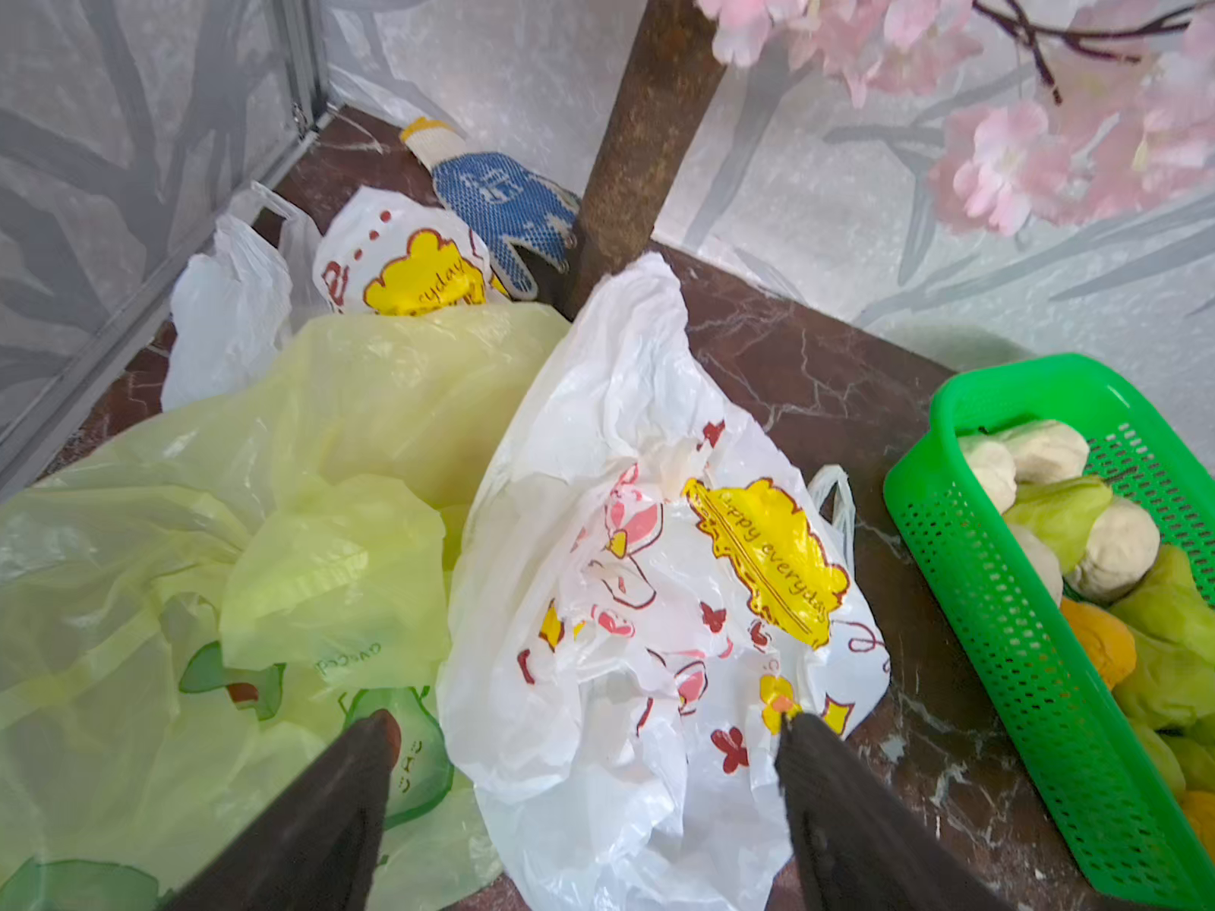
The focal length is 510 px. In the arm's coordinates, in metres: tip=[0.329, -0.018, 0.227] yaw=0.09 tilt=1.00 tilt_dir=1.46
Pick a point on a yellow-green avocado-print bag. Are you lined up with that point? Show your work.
Yellow-green avocado-print bag: pixel (331, 410)
Going straight down, the gripper lands at: (496, 748)
Gap right in the image: about -0.078 m
Gap up in the image: about 0.112 m
Image right, in the arm's axes = (cos(yaw), sin(yaw)) = (cos(0.09), sin(0.09)) = (0.996, 0.090)
Image up, in the arm's axes = (-sin(yaw), cos(yaw)) = (-0.090, 0.996)
Move = gap right * image right + gap up * image up = -0.078 * (0.996, 0.090) + 0.112 * (-0.090, 0.996) = (-0.088, 0.105) m
Target = tip + move = (0.329, -0.018) + (-0.088, 0.105) = (0.241, 0.087) m
Distance to move = sqrt((-0.088)^2 + 0.105^2) = 0.137 m
Lined up (within 0.02 m)? 0.137 >= 0.02, so no
